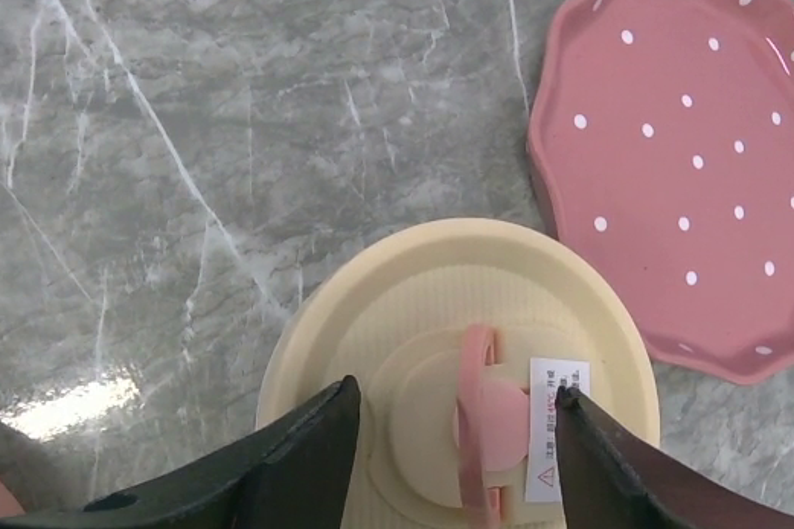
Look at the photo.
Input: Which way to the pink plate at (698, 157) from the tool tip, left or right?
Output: right
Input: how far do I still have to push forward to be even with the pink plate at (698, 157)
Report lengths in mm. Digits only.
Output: 156
